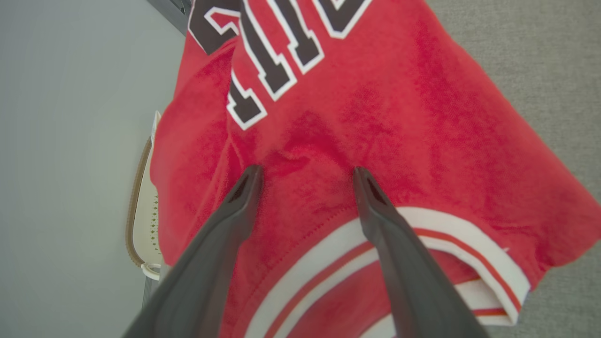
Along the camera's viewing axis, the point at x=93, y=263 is 40 centimetres out.
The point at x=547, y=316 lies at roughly 11 centimetres from the camera.
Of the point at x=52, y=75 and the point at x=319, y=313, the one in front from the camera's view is the point at x=319, y=313.
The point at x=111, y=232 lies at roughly 43 centimetres from the camera.
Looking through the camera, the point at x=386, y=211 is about 8 centimetres away.
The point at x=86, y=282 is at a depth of 39 centimetres.
